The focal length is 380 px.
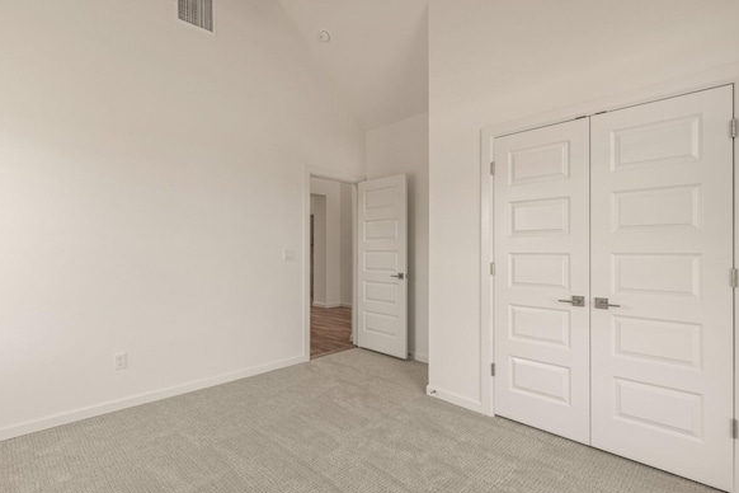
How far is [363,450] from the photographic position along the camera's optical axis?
7.64ft

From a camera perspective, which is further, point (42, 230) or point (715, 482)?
point (42, 230)

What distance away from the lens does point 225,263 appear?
3514mm

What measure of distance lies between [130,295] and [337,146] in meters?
2.67

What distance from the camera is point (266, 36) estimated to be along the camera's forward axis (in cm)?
384

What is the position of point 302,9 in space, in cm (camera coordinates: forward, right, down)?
(389, -68, -240)

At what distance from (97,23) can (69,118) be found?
765 millimetres

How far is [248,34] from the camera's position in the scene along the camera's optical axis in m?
3.70

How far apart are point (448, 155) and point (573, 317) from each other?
4.90 ft

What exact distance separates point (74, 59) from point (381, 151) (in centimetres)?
302

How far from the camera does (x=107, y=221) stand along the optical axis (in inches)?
111

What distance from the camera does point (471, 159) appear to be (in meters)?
2.96

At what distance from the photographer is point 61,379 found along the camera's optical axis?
8.65 feet

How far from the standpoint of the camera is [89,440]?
2.42 meters

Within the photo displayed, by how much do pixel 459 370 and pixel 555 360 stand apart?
76 centimetres

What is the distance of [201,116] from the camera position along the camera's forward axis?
132 inches

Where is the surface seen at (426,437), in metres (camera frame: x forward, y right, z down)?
(2.50, 0.37, 1.25)

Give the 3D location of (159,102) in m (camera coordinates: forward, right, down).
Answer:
(3.11, -1.73, -1.19)

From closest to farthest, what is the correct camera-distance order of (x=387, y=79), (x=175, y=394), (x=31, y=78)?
(x=31, y=78), (x=175, y=394), (x=387, y=79)

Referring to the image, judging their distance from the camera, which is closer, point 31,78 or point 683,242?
point 683,242

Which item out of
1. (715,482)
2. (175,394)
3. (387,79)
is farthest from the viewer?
(387,79)

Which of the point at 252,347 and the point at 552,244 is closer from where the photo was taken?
the point at 552,244

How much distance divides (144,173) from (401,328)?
2.92 metres
